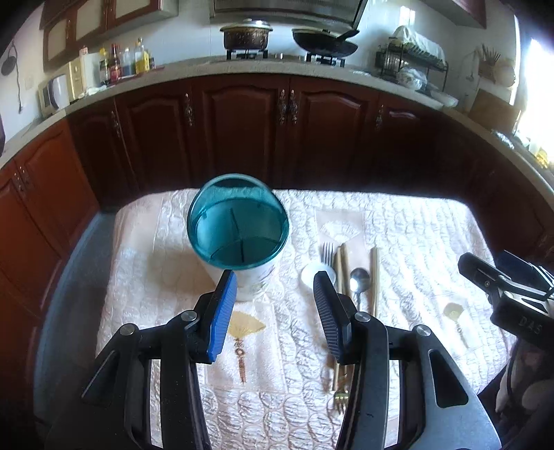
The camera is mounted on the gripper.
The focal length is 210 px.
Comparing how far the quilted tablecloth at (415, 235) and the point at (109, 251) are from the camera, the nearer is the quilted tablecloth at (415, 235).
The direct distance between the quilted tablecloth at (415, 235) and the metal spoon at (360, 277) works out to 18.4 centimetres.
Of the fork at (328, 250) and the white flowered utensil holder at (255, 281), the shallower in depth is the white flowered utensil holder.
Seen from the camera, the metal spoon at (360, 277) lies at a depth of 33.2 centimetres.
